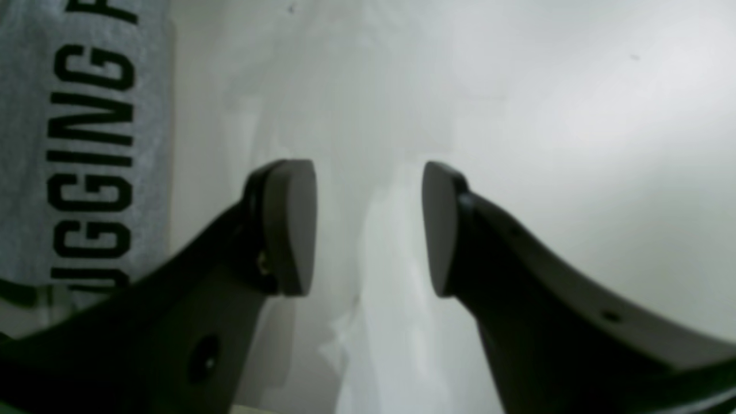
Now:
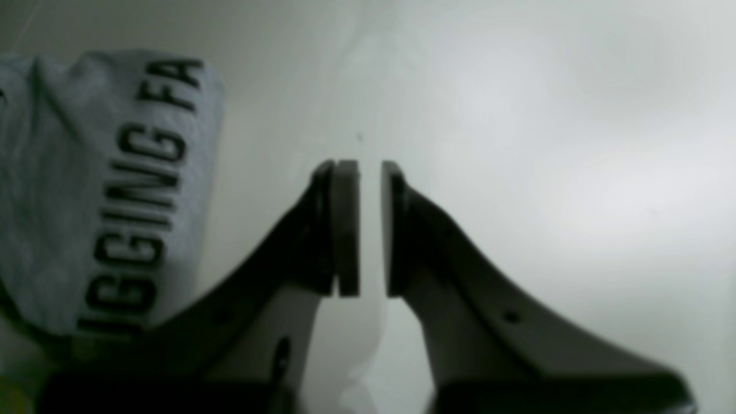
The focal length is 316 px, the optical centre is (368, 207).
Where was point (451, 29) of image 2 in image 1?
out of view
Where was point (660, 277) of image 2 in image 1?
[641, 127]
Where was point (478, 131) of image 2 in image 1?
out of view
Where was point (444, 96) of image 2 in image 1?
out of view
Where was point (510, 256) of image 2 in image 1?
[472, 121]
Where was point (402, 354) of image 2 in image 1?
[359, 236]
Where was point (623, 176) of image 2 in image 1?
[601, 15]
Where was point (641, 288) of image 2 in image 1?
[619, 141]
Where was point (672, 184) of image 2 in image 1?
[658, 19]
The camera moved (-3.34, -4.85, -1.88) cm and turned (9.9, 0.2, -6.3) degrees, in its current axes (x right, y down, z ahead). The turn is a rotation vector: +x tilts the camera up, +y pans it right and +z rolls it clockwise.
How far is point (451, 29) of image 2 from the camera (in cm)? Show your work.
Same point in image 1: out of view, so can't triangulate
Depth ≈ 26.9 cm
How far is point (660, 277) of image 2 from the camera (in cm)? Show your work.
Same point in image 1: (641, 127)
Lens distortion: small
Corrected for the turn = (641, 127) rotated by (-9.9, -0.2, 6.3) degrees = (638, 213)
Disparity in y = 213 - 277 = -64 px
Pixels from centre = 213 - 207 = 6 px
Depth = (focal length · move down - pixels from centre · move ahead) / disparity = (316 · (-4.85) - 6 · (-1.88)) / (-64) = (-1532.6 - (-11.28)) / (-64) = -1521.32 / (-64) = 23.8 cm
